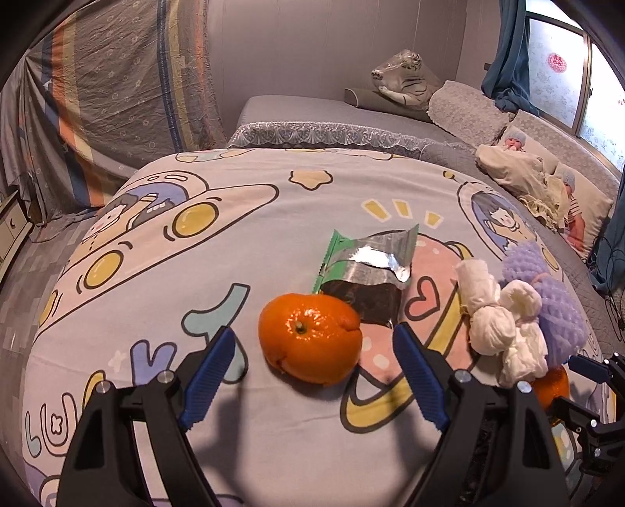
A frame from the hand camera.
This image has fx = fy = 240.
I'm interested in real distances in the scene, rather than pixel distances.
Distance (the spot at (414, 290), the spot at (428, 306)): 1.8 centimetres
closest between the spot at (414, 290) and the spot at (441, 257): the spot at (414, 290)
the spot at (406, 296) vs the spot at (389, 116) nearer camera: the spot at (406, 296)
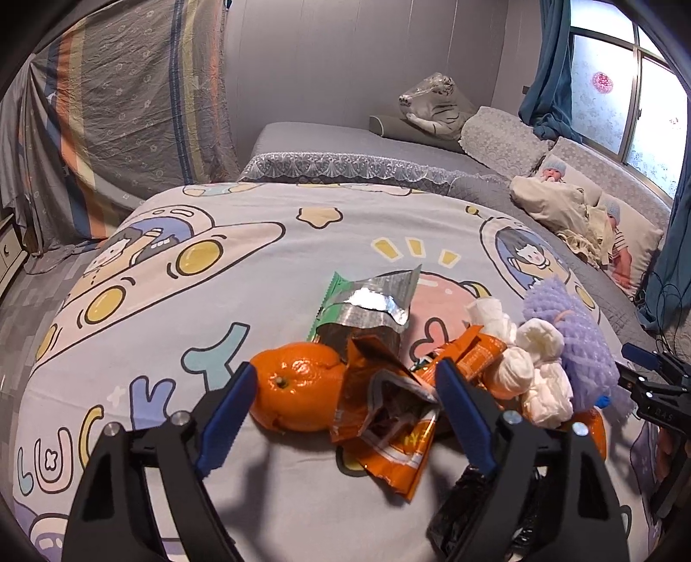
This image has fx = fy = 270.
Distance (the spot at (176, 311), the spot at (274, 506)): 15.6 centimetres
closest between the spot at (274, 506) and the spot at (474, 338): the spot at (274, 506)
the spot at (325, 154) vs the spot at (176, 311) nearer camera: the spot at (176, 311)
